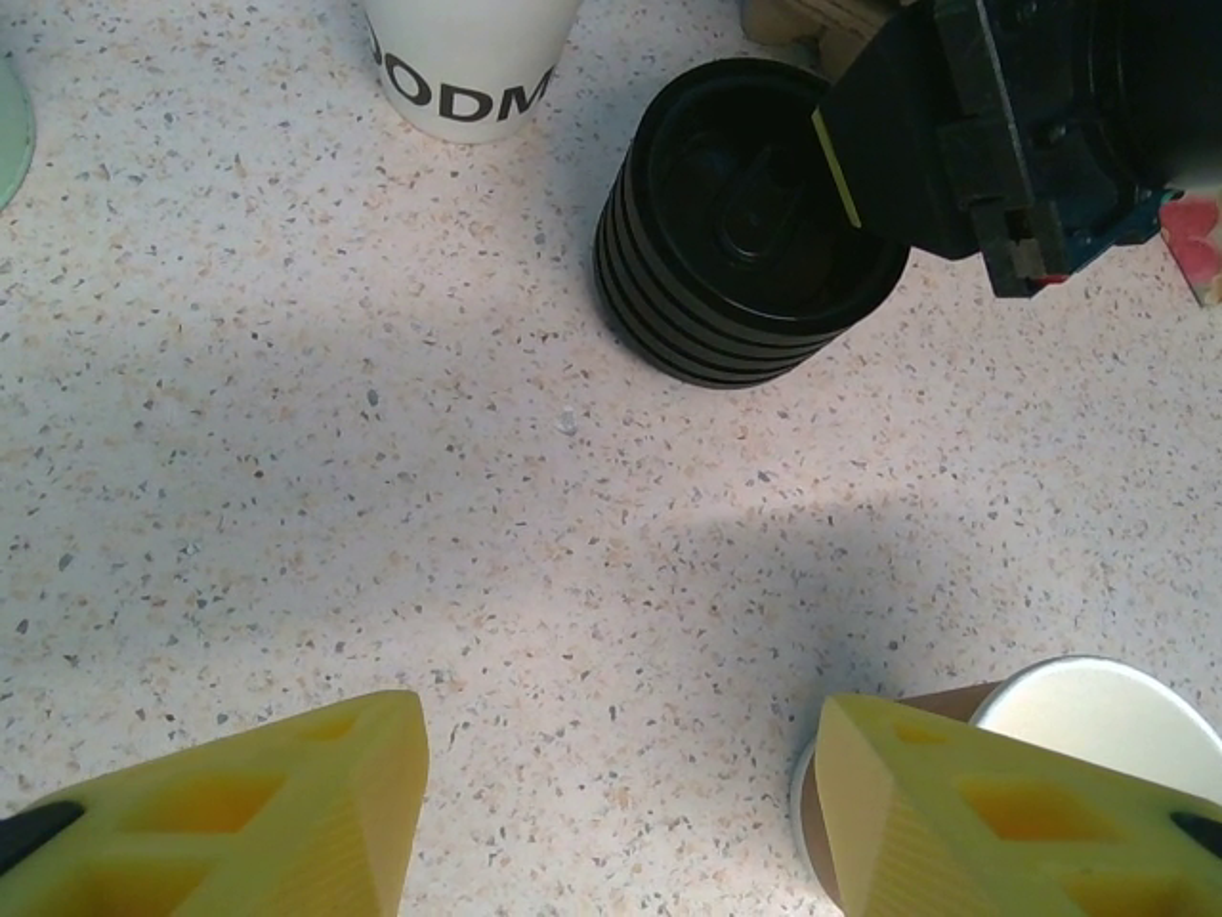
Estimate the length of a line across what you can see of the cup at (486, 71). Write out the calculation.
Real span ≈ 5.9 cm
Edge pixels: (379, 71), (552, 71)
Span in the image = 552 - 379 = 173 px
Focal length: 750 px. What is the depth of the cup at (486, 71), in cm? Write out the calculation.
Depth = focal length * real span / span in the image = 750 * 5.9 / 173 = 25.6 cm
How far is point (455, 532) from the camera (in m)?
0.233
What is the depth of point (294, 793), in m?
0.066
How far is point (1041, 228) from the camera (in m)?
0.151
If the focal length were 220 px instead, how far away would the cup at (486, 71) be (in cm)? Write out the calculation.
Depth = focal length * real span / span in the image = 220 * 5.9 / 173 = 7.5 cm
